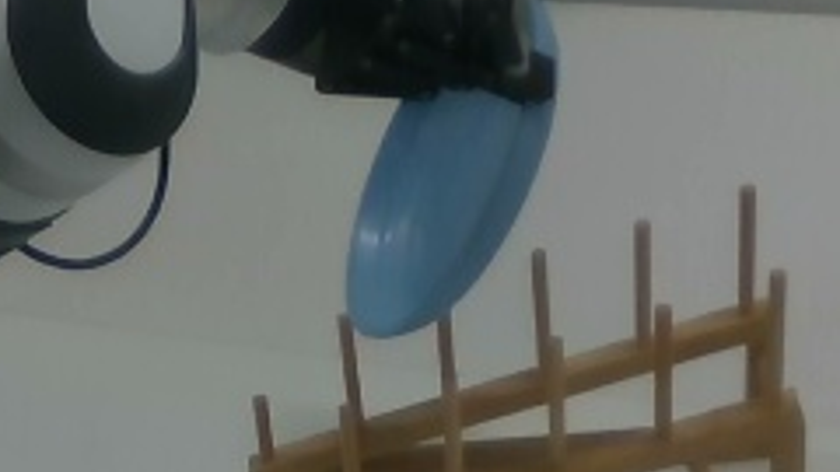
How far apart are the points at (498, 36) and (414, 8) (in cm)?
4.5
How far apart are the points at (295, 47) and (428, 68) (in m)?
0.093
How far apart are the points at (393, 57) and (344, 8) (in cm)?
7.2
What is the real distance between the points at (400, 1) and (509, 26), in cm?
5.1
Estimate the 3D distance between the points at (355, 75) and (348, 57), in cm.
8.3
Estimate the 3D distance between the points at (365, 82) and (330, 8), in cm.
10.6
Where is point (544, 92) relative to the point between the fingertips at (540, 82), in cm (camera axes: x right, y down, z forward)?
0.0, 0.7, -1.2
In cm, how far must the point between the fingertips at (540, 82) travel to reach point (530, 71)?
2.8
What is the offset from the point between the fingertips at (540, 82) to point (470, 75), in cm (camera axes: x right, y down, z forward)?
-3.7, 0.1, -2.5
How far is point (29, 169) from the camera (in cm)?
81.3
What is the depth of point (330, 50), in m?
0.924
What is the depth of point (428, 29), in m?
0.951
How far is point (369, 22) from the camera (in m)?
0.920
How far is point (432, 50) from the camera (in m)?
0.957
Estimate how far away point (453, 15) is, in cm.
94.4
